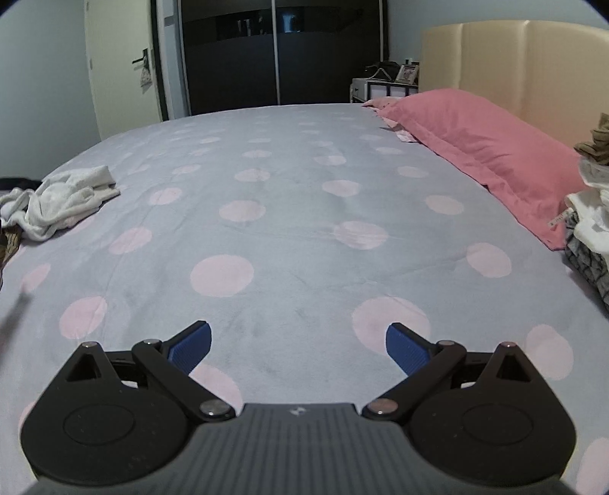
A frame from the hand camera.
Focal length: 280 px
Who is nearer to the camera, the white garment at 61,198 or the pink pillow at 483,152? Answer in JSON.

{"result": "white garment"}

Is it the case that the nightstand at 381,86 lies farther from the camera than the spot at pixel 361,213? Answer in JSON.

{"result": true}

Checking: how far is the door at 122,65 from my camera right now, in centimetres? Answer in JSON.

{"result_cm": 167.9}

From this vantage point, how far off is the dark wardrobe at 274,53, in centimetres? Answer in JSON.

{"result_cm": 192.1}

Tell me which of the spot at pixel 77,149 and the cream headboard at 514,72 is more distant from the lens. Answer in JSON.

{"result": "spot at pixel 77,149"}

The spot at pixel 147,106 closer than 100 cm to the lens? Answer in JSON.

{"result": false}

